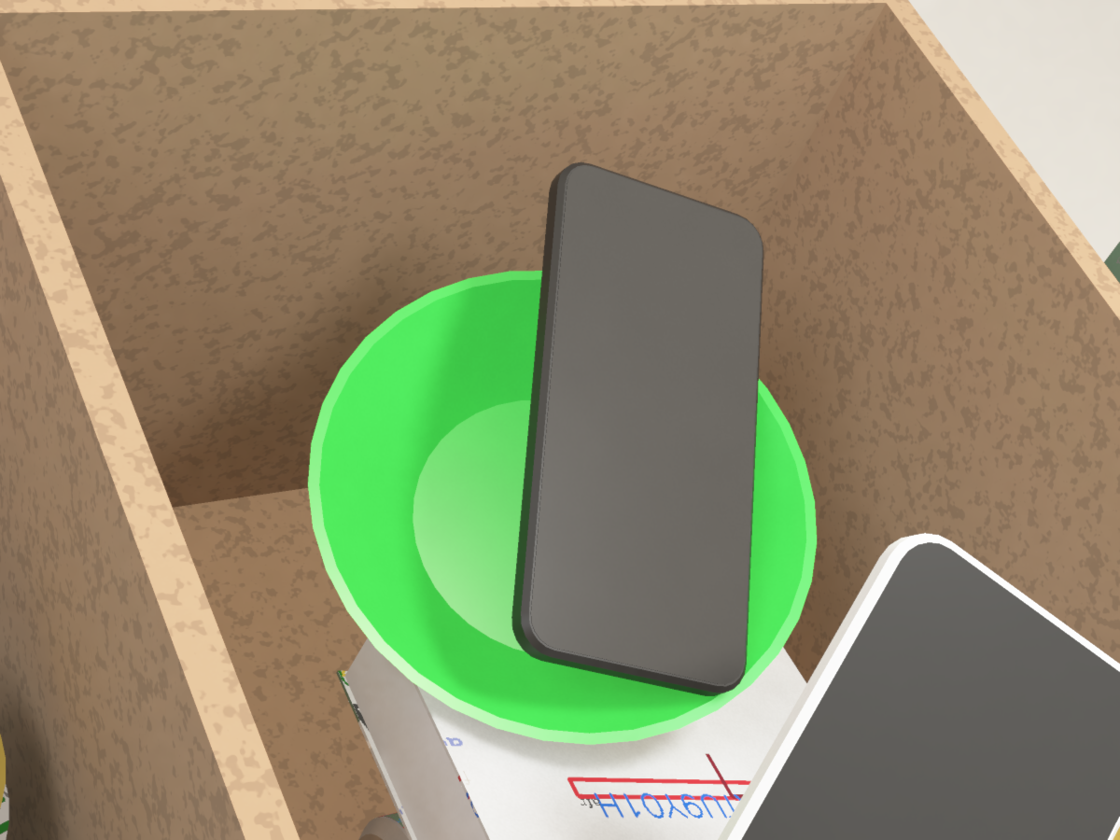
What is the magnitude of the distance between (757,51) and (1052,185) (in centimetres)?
42.0

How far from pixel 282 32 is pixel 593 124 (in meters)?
0.119

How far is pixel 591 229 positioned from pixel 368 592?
0.116m

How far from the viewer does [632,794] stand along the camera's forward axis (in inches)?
20.69

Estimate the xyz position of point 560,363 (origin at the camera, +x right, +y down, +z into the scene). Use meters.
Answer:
(0.000, -0.015, 0.523)

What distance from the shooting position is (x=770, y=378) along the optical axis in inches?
27.19

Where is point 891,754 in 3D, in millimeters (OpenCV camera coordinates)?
(71, 71, 423)

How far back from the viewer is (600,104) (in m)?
0.598

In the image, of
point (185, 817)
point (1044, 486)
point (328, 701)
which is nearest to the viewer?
point (185, 817)

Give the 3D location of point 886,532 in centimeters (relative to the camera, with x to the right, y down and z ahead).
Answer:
(10.6, 3.7, 64.6)

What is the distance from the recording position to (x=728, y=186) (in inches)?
25.96

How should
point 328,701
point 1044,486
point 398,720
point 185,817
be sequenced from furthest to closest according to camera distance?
1. point 328,701
2. point 1044,486
3. point 398,720
4. point 185,817

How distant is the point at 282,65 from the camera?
53.0 centimetres

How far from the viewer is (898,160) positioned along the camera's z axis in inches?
24.42

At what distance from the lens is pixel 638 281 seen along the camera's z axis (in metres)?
0.544

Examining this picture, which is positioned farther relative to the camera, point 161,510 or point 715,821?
point 715,821

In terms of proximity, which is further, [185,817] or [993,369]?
[993,369]

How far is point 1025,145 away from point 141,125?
59.2 cm

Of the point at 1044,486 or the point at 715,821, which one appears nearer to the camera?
the point at 715,821

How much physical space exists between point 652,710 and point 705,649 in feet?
0.072

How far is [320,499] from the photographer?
1.724 ft

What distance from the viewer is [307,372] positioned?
644mm

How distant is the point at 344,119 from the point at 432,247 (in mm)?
73
